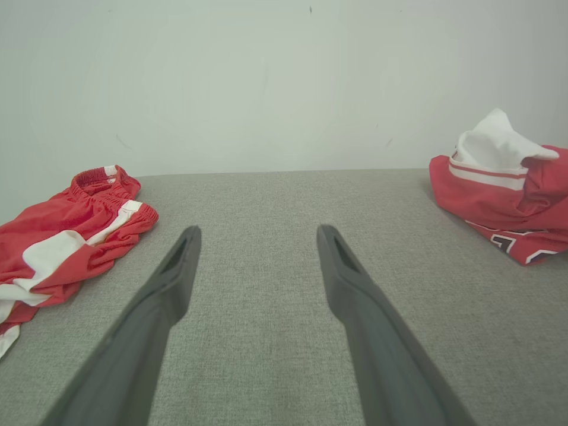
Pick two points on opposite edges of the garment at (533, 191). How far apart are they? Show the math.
Actual size ≈ 10.3 cm
Endpoints: (496, 245), (564, 148)
Size in pixels = sqrt((564 - 496)^2 + (245 - 148)^2) = 118 px
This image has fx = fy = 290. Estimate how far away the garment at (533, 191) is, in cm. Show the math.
Depth = focal length * actual size / size in pixels = 290 * 10.3 / 118 = 25.3 cm
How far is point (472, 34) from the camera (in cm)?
51.9
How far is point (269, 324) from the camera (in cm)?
22.2
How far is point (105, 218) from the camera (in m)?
0.31
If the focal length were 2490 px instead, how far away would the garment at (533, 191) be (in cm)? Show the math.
Depth = focal length * actual size / size in pixels = 2490 * 10.3 / 118 = 217.3 cm
